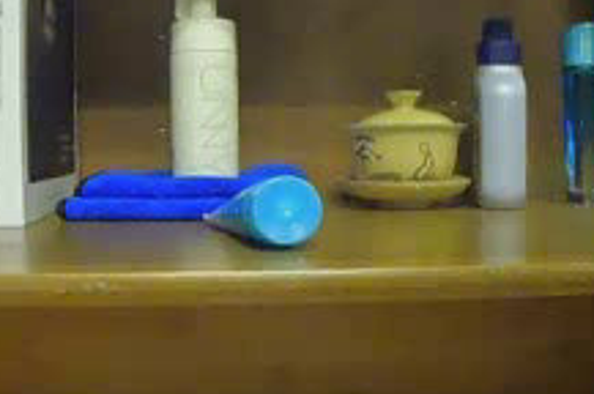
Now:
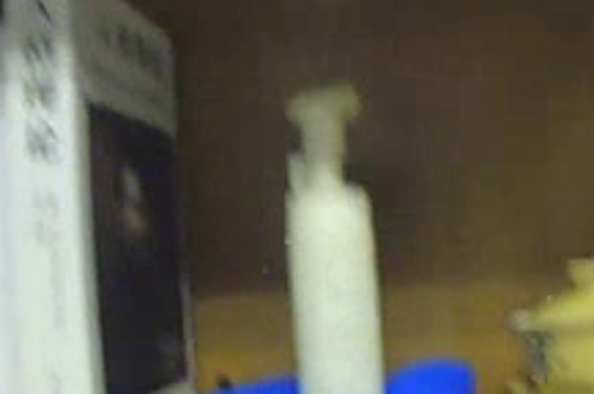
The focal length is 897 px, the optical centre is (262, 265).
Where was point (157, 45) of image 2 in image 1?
out of view
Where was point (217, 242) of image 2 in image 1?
[101, 66]
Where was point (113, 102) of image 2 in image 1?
out of view
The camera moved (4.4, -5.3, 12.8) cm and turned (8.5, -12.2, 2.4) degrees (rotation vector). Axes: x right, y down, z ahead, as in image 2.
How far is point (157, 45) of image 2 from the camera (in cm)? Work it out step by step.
Match in image 1: out of view, so can't triangulate
Estimated depth ≈ 49.9 cm
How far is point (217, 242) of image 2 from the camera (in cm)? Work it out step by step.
Match in image 1: (101, 66)
Lens distortion: too large to triangulate
Estimated depth ≈ 55.1 cm
